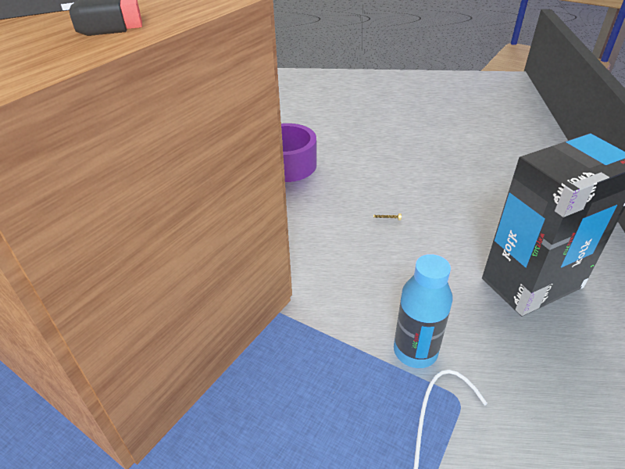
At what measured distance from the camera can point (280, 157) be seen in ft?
1.430

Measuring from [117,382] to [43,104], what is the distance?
0.693ft

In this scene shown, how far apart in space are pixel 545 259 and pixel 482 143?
380mm

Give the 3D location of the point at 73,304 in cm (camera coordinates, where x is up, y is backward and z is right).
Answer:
(-4.3, -29.8, -14.6)

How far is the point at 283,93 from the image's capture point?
96.2cm

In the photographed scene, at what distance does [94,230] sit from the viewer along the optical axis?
29.0 cm

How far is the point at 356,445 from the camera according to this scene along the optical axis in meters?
0.429

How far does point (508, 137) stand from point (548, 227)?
1.346 ft

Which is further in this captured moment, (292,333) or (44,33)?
(292,333)

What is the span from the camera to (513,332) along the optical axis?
20.43 inches

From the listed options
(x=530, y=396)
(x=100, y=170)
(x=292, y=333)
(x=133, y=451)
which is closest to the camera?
(x=100, y=170)

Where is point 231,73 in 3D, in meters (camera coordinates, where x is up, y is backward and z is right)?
(0.112, -0.339, -0.056)

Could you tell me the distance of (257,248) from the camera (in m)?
0.453

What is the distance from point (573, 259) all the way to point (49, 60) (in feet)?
1.616

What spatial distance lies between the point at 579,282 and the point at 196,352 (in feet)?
1.393

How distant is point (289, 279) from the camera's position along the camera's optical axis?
54.1 cm

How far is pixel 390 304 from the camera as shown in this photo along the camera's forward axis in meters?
0.551

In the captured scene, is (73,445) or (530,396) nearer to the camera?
(73,445)

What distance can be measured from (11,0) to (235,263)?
246 millimetres

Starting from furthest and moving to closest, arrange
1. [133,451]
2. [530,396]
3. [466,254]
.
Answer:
[466,254]
[530,396]
[133,451]

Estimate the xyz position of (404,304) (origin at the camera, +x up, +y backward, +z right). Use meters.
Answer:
(-0.064, -0.447, 0.084)

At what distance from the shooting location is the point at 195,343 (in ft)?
1.396
